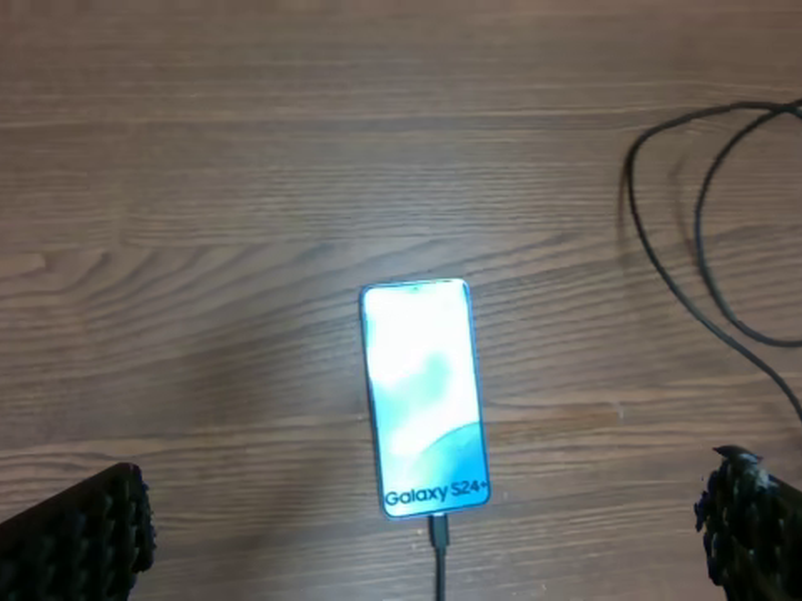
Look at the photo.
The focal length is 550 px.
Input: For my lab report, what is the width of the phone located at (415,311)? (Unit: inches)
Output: 3.0
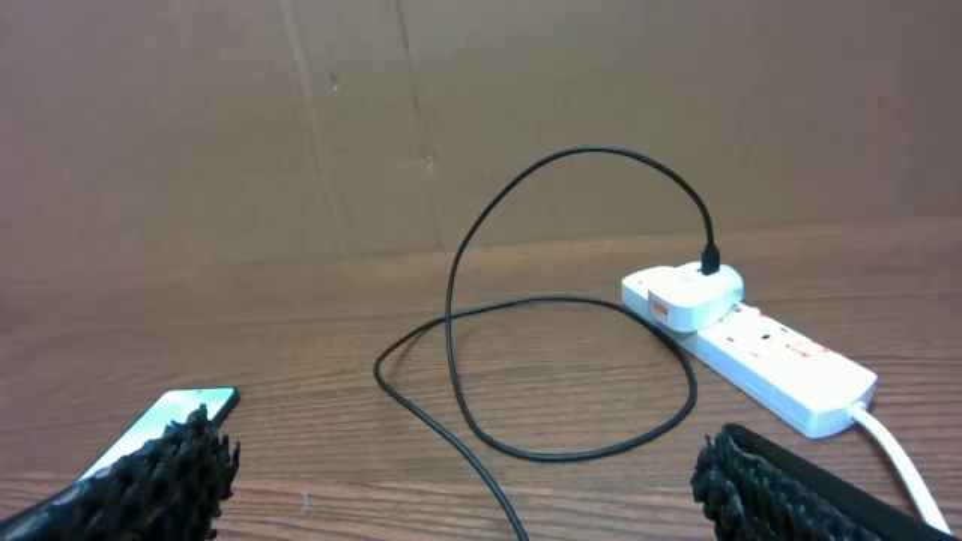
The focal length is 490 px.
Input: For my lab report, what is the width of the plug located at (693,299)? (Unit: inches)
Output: 2.7
